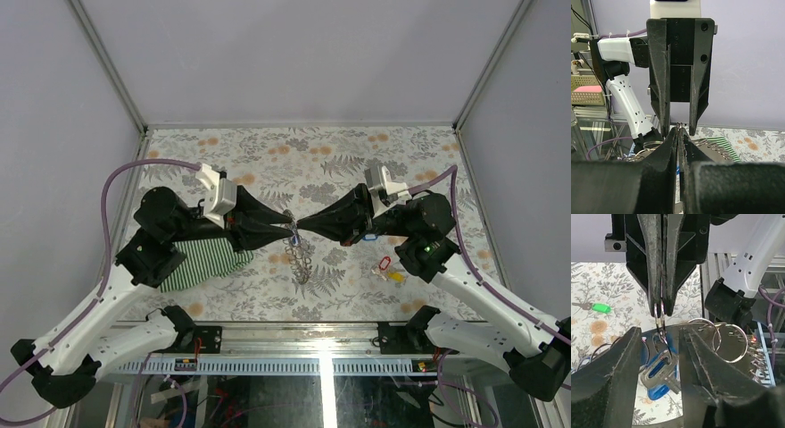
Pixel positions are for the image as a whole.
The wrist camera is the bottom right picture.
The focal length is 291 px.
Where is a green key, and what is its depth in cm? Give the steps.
Position in the image: (601, 307)
Edge pixels: (592, 306), (612, 309)
Span in the image = √((612 - 592)² + (309 - 306)²) = 20 px
True span ≈ 5.1 cm
Distance = focal length × true span / span in the image = 291 × 5.1 / 20 = 74.2 cm
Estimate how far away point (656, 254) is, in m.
0.156
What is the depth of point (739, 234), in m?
0.842
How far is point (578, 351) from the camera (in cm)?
62.7
